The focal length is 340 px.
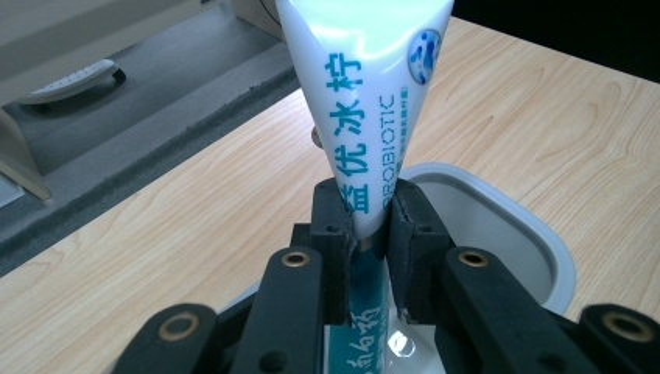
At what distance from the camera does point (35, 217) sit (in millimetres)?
1131

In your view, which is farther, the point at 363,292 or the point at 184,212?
the point at 184,212

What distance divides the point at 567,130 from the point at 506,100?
6.0 cm

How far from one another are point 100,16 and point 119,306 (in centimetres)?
110.6

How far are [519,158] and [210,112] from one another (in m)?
1.282

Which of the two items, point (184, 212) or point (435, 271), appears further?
point (184, 212)

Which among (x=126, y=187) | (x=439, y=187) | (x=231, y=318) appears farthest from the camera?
(x=126, y=187)

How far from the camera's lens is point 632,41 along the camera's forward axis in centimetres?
92.6

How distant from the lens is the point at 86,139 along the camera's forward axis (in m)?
1.350

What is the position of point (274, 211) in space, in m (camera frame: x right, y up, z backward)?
(-0.046, -0.020, -0.283)

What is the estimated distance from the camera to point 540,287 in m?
0.124

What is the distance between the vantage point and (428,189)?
157 millimetres

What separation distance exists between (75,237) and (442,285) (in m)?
0.328

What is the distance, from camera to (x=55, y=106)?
1515mm

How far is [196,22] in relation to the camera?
185.4cm

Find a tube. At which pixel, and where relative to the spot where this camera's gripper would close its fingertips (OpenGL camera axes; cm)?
(366, 86), offset (-0.2, 2.9, 4.1)

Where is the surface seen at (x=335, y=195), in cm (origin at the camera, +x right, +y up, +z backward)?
(0.1, -0.2, -9.4)

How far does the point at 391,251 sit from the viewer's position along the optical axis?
9.3 cm
